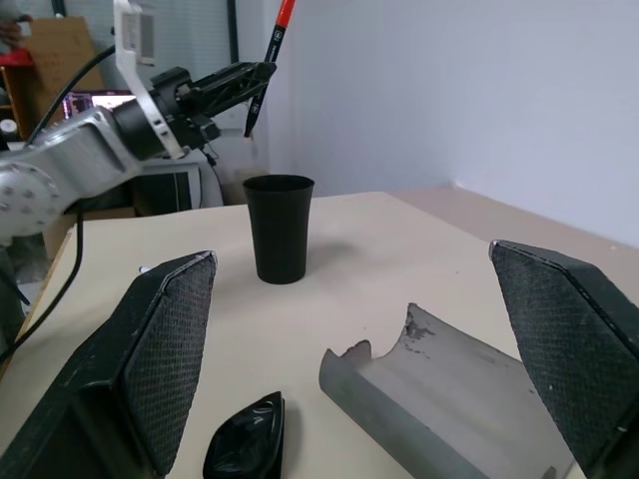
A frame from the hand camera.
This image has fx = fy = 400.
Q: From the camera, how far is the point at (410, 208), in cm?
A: Around 77.0 centimetres.
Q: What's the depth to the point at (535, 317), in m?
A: Around 0.081 metres.
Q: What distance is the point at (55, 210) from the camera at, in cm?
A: Around 30.1 centimetres.
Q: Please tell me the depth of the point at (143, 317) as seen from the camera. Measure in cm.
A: Around 6.4 centimetres.
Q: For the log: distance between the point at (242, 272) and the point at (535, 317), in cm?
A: Around 42.9 centimetres.
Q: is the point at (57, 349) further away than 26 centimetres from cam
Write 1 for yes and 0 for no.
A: 1
